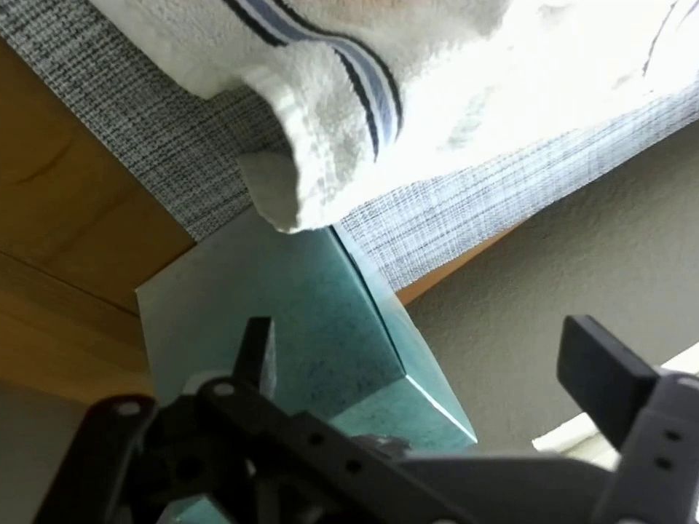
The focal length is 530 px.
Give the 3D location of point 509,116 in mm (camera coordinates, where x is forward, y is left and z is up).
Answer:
(301, -88, 81)

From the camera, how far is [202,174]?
0.832ft

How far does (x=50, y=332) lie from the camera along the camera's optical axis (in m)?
0.285

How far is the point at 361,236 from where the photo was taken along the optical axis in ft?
1.099

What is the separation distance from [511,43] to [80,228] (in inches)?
8.66

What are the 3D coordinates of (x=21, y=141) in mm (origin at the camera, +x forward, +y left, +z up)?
(208, 132, 48)

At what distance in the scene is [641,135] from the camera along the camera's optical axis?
392 mm

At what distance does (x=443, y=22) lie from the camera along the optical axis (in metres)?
0.229

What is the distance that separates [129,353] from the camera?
0.322 m

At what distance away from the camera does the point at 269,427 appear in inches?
3.72

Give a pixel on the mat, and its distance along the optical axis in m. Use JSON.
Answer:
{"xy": [170, 146], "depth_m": 0.236}

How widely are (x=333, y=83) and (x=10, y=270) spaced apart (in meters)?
0.182

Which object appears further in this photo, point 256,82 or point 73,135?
point 73,135

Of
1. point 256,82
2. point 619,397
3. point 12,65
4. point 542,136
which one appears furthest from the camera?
point 542,136

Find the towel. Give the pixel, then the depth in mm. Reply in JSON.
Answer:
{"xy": [461, 44], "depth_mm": 243}

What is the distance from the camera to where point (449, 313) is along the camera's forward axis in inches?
19.05

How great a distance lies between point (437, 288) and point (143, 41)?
351 millimetres

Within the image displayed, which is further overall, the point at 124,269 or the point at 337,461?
the point at 124,269
